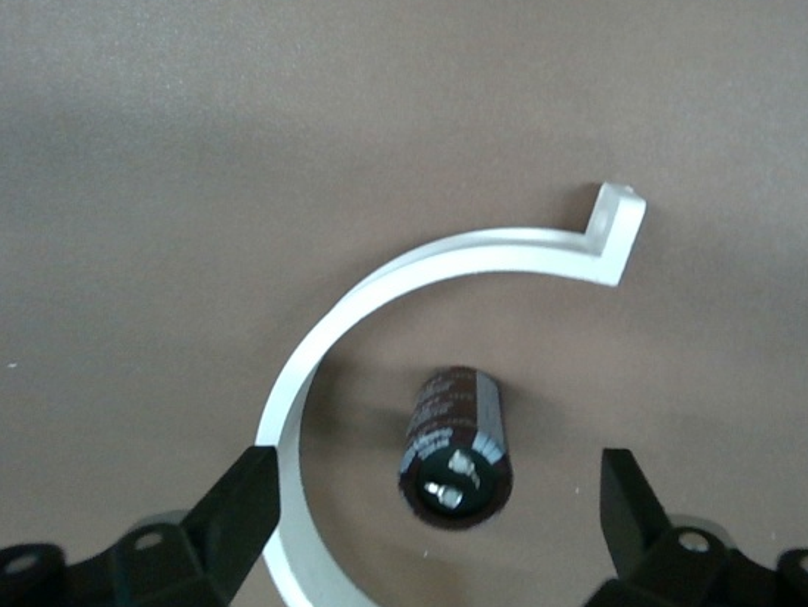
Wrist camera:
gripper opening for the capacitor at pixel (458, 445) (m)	0.025
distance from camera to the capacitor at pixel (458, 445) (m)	0.140
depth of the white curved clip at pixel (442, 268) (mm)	153
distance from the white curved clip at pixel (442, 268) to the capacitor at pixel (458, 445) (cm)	4.6
